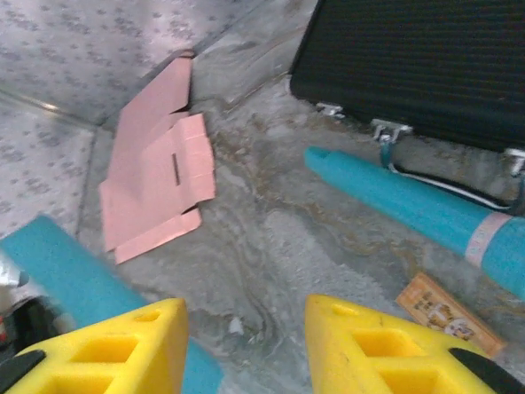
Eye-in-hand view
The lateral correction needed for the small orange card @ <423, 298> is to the right.
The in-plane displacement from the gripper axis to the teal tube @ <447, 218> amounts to 12.9 cm right and 4.2 cm down.
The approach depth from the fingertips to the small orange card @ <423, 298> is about 11.0 cm.
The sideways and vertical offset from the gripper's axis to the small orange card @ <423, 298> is 12.4 cm right and 10.2 cm down.
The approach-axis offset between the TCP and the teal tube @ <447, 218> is 11.7 cm.
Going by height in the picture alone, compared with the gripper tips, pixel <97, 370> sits lower.
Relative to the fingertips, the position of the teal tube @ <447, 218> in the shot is higher.
